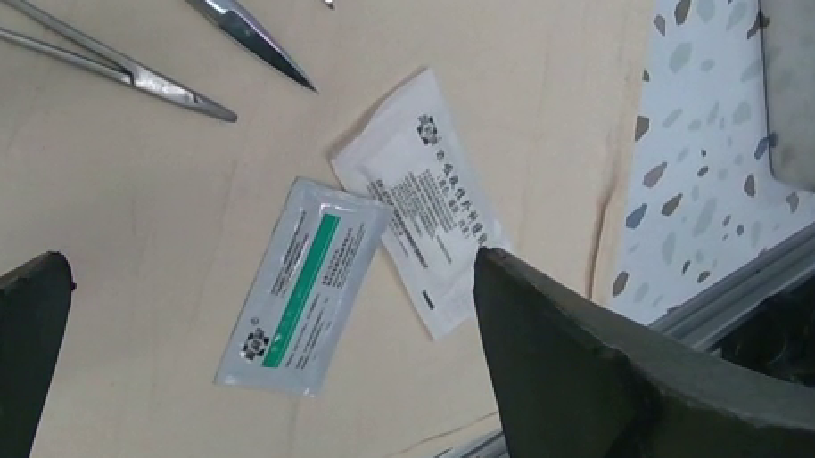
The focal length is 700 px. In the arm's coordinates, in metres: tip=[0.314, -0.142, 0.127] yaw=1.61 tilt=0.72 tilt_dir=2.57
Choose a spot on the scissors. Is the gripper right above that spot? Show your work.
Scissors: pixel (107, 63)
Going straight down, the gripper lands at: (140, 137)
Gap right in the picture ~ -0.010 m
Gap up in the picture ~ 0.027 m
Picture right, in the arm's axes = (cos(yaw), sin(yaw)) = (cos(1.61), sin(1.61)) = (-0.039, 0.999)
Picture up, in the arm's axes = (-sin(yaw), cos(yaw)) = (-0.999, -0.039)
Move = gap right * picture right + gap up * picture up = -0.010 * (-0.039, 0.999) + 0.027 * (-0.999, -0.039) = (-0.027, -0.011) m
Goal = tip + move = (0.314, -0.142) + (-0.027, -0.011) = (0.287, -0.153) m
Length of the move = sqrt((-0.027)**2 + (-0.011)**2) = 0.029 m
Lined up (within 0.02 m)? 0.029 >= 0.02, so no
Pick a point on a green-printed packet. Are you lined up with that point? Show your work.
Green-printed packet: pixel (329, 229)
Going straight down, the gripper lands at: (140, 137)
Gap right in the picture ~ 0.076 m
Gap up in the picture ~ -0.048 m
Picture right, in the arm's axes = (cos(yaw), sin(yaw)) = (cos(1.61), sin(1.61)) = (-0.039, 0.999)
Picture up, in the arm's axes = (-sin(yaw), cos(yaw)) = (-0.999, -0.039)
Move = gap right * picture right + gap up * picture up = 0.076 * (-0.039, 0.999) + (-0.048) * (-0.999, -0.039) = (0.045, 0.078) m
Goal = tip + move = (0.314, -0.142) + (0.045, 0.078) = (0.359, -0.064) m
Length of the move = sqrt(0.045**2 + 0.078**2) = 0.090 m
Lined up (within 0.02 m)? 0.090 >= 0.02, so no
